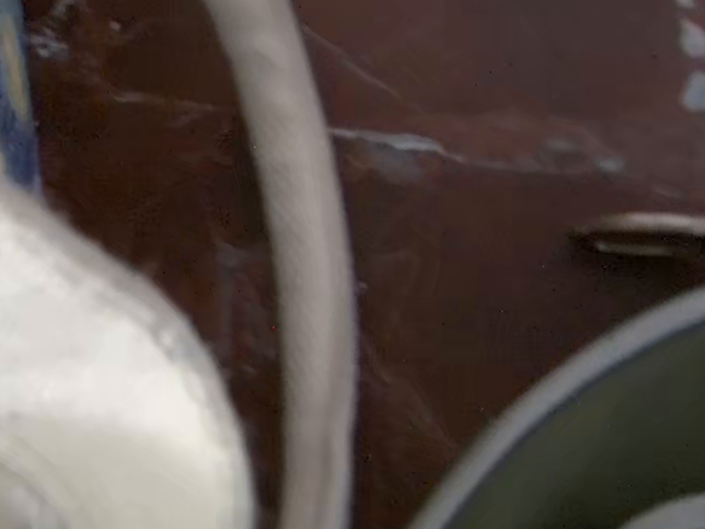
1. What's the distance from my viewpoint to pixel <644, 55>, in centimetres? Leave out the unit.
16.1
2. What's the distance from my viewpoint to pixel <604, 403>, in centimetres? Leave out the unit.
13.1
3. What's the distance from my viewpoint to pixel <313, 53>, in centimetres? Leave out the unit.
17.6
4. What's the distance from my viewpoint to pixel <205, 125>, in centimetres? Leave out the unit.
17.7
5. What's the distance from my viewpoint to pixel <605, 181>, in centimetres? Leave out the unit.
15.8
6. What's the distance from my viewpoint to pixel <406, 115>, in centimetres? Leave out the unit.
16.8
